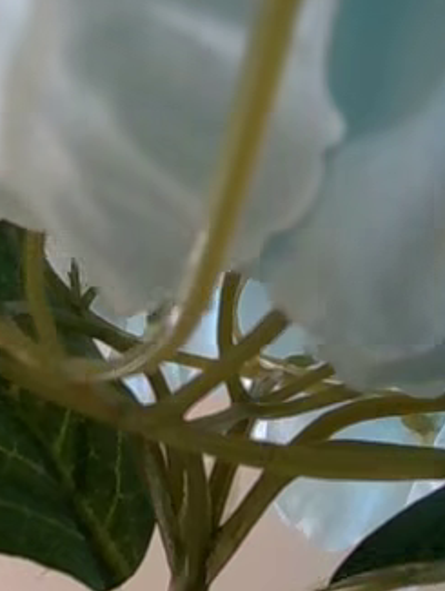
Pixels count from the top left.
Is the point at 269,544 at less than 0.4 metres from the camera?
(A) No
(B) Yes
(B) Yes
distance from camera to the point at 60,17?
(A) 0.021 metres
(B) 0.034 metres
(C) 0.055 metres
(C) 0.055 metres
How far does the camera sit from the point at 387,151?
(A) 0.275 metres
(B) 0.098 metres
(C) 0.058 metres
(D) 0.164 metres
(C) 0.058 metres
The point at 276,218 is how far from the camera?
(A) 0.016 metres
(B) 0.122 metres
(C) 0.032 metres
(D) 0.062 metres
(D) 0.062 metres
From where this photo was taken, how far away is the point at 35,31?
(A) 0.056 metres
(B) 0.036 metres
(A) 0.056 metres
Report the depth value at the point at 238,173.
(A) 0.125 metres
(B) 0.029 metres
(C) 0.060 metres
(C) 0.060 metres
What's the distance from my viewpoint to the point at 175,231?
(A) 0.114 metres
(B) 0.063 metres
(B) 0.063 metres
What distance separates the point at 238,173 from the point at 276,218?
0.005 metres.
